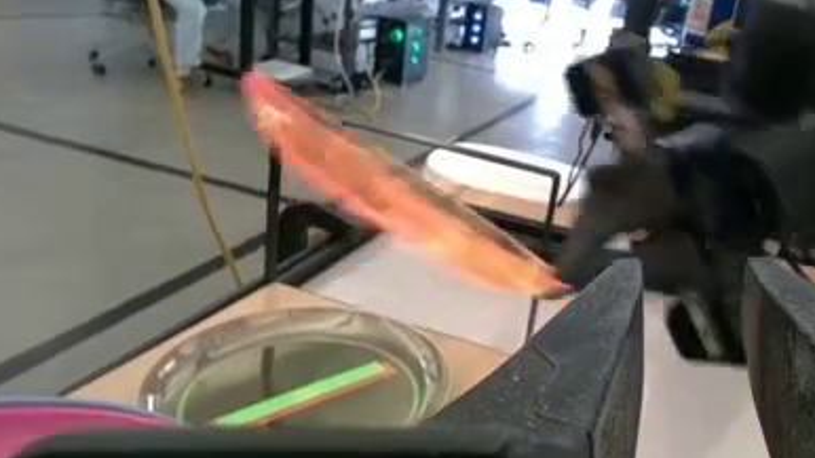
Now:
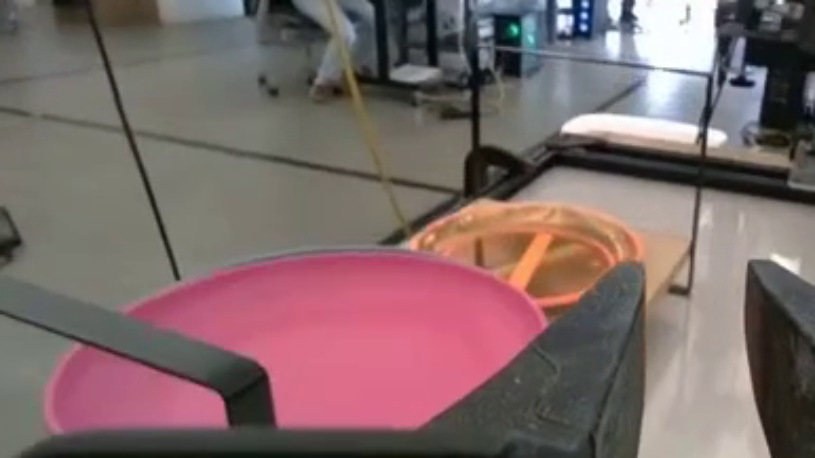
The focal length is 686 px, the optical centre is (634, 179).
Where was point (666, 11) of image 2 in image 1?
[561, 32]
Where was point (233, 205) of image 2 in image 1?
[34, 203]
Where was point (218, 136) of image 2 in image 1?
[29, 117]
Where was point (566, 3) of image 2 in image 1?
[459, 12]
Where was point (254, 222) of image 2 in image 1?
[58, 225]
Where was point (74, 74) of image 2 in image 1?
out of view
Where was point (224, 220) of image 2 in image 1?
[19, 220]
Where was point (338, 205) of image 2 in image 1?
[169, 212]
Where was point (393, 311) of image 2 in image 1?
out of view
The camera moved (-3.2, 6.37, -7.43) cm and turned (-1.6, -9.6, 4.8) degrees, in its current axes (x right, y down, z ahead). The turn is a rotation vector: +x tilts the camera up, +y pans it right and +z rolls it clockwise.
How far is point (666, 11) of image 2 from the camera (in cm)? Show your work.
Match in image 1: (561, 32)
Lens distortion: small
With the camera's turn undone = (561, 32) rotated by (1.6, 9.6, -4.8) degrees = (663, 14)
Parallax in x = 663 − 666 = -3 px, too small to triangulate
Estimated depth ≈ 516.7 cm
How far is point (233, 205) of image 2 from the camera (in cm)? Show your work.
Match in image 1: (34, 203)
Lens distortion: too large to triangulate
Estimated depth ≈ 269.2 cm
